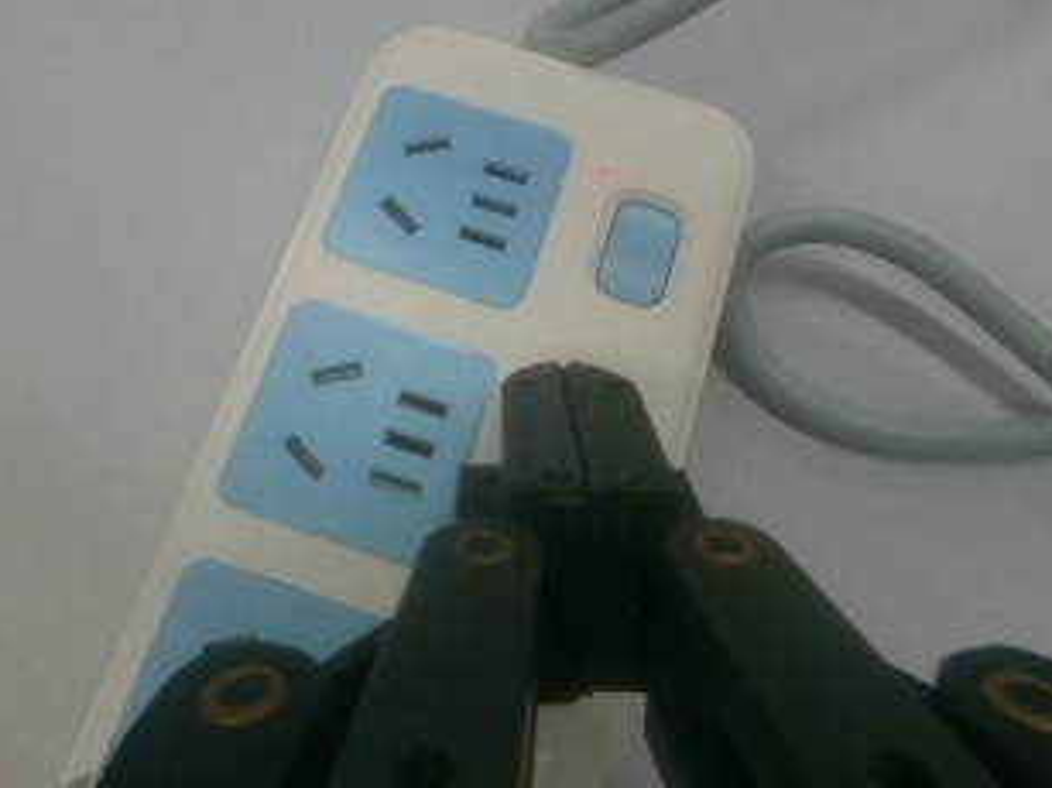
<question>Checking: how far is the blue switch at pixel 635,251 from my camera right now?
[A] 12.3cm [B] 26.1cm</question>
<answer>[A]</answer>
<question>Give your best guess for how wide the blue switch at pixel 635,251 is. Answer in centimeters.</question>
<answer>1.1cm</answer>
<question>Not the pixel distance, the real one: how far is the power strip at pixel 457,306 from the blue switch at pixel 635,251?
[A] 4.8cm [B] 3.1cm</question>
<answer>[B]</answer>
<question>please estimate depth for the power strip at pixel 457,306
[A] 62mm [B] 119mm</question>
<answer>[B]</answer>
